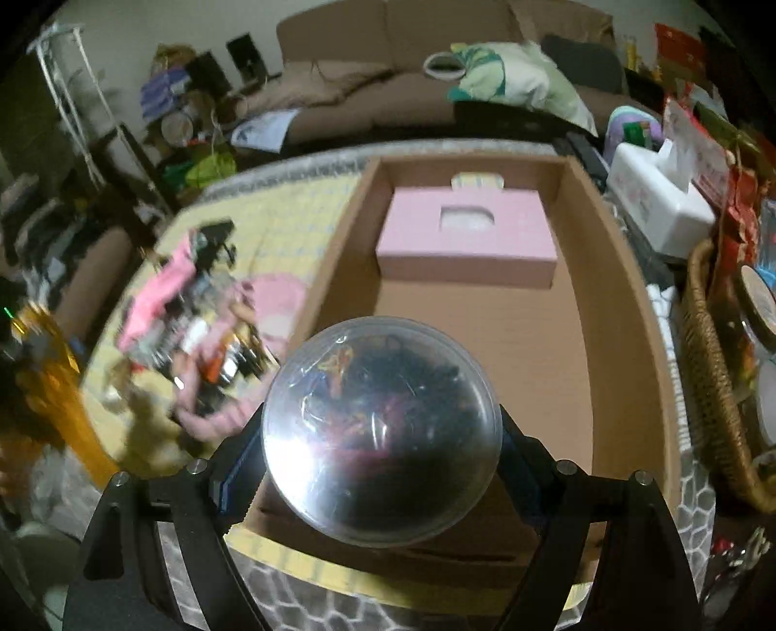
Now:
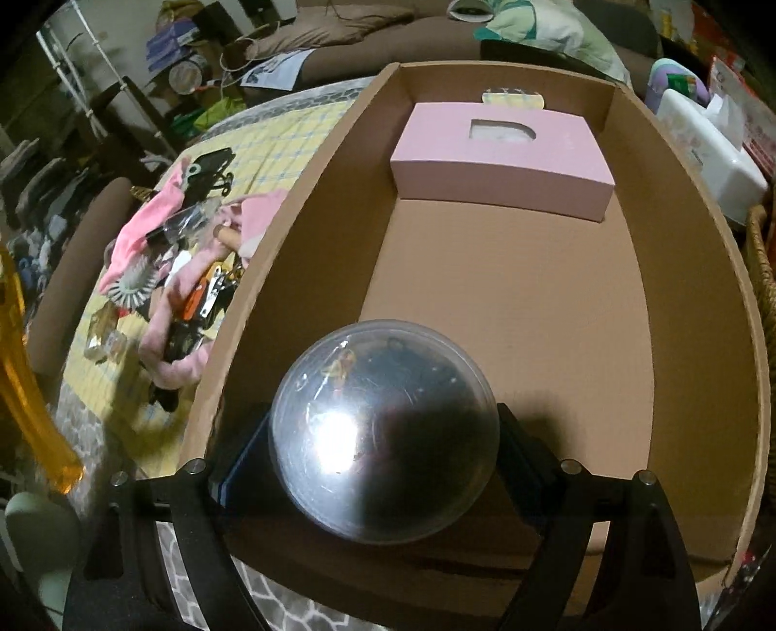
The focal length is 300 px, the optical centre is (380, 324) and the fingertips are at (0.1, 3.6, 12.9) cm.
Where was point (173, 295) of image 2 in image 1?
[199, 361]
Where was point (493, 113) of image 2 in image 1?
[460, 198]
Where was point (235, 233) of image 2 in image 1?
[250, 310]
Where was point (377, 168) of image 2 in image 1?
[367, 255]
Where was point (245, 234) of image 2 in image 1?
[259, 311]
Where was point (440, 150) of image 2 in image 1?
[416, 240]
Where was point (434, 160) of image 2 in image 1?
[412, 250]
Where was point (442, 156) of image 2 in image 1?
[417, 246]
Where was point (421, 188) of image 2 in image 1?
[401, 271]
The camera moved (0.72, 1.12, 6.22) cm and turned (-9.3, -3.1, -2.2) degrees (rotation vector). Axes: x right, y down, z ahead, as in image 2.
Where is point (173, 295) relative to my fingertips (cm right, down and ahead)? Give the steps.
In image 1: (199, 361)
Lens distortion: too large to triangulate
Estimated depth ≈ 20.7 cm
Right of the camera ≈ -17.3 cm
Down from the camera ≈ -2.4 cm
From the fingertips = (right, down, depth) − fingertips = (-17.3, -2.4, 20.7) − (0.1, 3.6, 12.9) = (-17.4, -6.0, 7.8) cm
Is that point where the fingertips would close? no
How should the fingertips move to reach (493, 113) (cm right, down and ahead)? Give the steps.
In image 1: (460, 198)
Lens distortion: too large to triangulate
Estimated depth ≈ 20.9 cm
Right of the camera ≈ 10.3 cm
Down from the camera ≈ -19.2 cm
From the fingertips = (right, down, depth) − fingertips = (10.3, -19.2, 20.9) − (0.1, 3.6, 12.9) = (10.2, -22.8, 8.0) cm
Is that point where the fingertips would close? no
